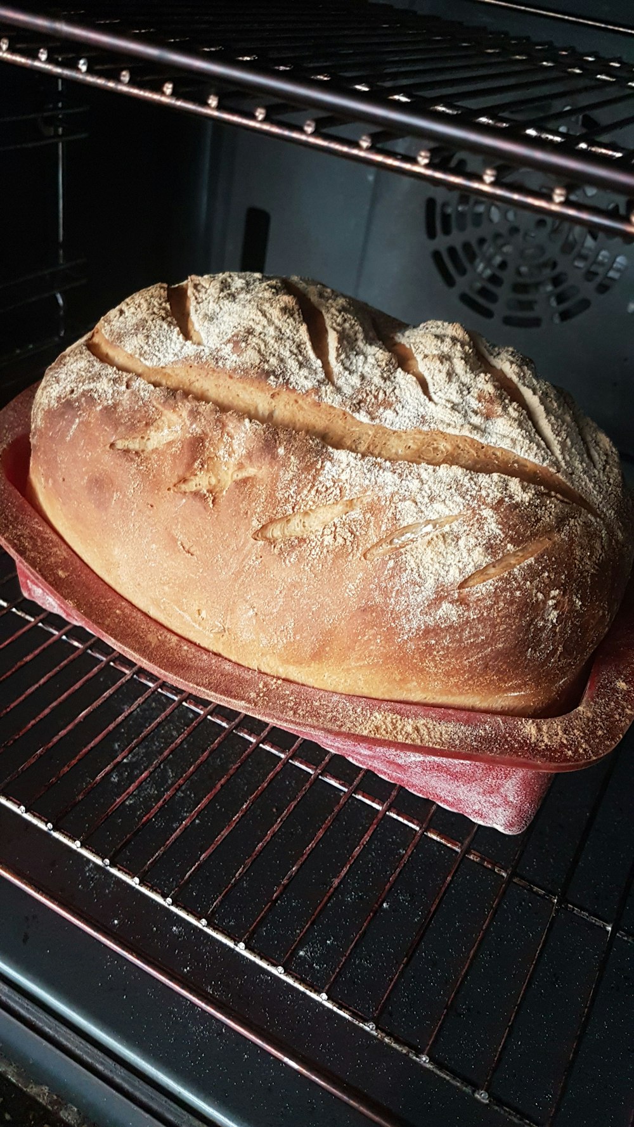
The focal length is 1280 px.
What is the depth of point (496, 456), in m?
0.64
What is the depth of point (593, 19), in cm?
71.8
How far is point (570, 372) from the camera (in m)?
0.81
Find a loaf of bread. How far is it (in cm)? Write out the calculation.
Pixel: (337, 494)
Opposite edges: (40, 390), (622, 593)
Span in the image = sqrt((622 - 40)**2 + (593 - 390)**2) = 616 px
Physical span ~ 30.8 cm
Depth = focal length * physical span / span in the image = 1280 * 30.8 / 616 = 64.0 cm
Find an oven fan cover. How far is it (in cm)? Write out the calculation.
Pixel: (520, 260)
Opposite edges: (428, 236), (613, 285)
Span in the image = sqrt((613 - 428)**2 + (285 - 236)**2) = 191 px
Physical span ~ 11.8 cm
Depth = focal length * physical span / span in the image = 1280 * 11.8 / 191 = 79.1 cm
